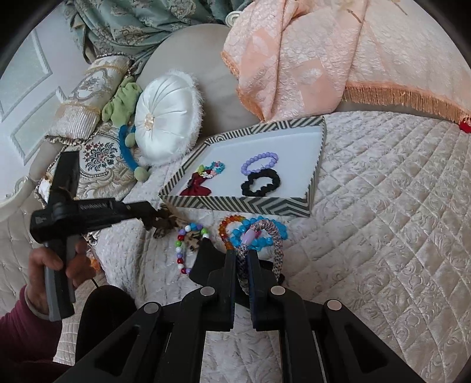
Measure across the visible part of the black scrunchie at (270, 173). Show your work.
Real size ≈ 6.3 cm
Opposite edges: (241, 189), (279, 178)
Size in the image = sqrt((279 - 241)^2 + (189 - 178)^2) = 40 px
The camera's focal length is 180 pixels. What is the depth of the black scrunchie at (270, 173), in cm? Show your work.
Distance from the camera = focal length * real size / size in the image = 180 * 6.3 / 40 = 28.4 cm
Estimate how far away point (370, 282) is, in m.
0.126
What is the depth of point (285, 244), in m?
0.205
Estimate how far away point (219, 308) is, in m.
0.072
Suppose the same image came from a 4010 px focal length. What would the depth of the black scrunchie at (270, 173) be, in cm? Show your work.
Distance from the camera = focal length * real size / size in the image = 4010 * 6.3 / 40 = 631.6 cm
